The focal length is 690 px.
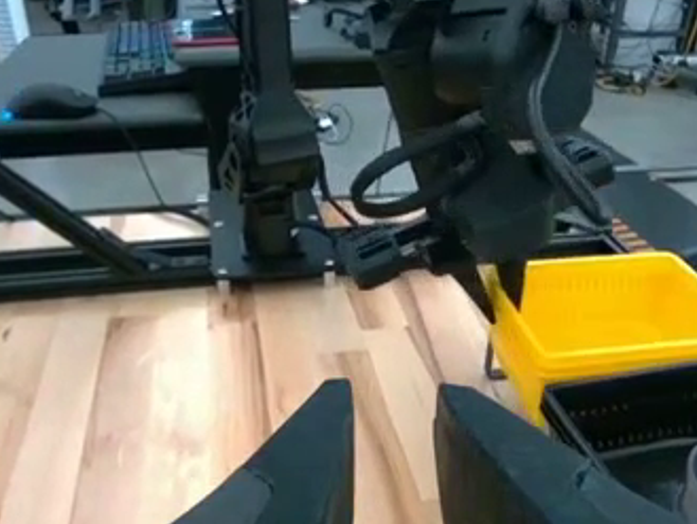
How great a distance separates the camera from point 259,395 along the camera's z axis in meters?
0.548

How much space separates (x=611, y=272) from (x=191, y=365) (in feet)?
1.129

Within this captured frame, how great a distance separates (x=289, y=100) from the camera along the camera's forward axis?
625mm

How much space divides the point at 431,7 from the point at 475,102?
0.056 metres

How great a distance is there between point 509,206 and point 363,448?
21.3 centimetres

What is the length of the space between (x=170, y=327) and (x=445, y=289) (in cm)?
27.2

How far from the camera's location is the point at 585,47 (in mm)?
354

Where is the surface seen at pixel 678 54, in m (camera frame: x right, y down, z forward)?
(2.090, -1.310, 4.406)

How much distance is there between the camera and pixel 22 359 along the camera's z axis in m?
0.581

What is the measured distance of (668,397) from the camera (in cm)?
42.0

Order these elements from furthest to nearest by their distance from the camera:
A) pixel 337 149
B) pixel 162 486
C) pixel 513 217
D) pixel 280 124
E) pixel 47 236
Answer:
pixel 337 149
pixel 47 236
pixel 280 124
pixel 162 486
pixel 513 217

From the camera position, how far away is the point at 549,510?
0.212 feet

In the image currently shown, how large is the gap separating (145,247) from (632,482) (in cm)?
51.7

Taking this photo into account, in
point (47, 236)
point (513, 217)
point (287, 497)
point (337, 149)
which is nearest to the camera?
point (287, 497)

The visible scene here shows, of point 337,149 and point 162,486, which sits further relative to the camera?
point 337,149

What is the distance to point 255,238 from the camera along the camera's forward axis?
698mm

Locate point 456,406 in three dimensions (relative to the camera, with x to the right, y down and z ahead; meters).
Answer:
(0.015, 0.020, 0.095)

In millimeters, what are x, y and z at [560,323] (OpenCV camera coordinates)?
(159, 47, 516)

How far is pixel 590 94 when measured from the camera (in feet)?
1.201

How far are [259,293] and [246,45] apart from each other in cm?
23.2

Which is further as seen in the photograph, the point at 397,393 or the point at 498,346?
the point at 397,393

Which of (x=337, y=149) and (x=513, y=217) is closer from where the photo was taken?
(x=513, y=217)

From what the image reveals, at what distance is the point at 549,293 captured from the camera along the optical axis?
0.510m
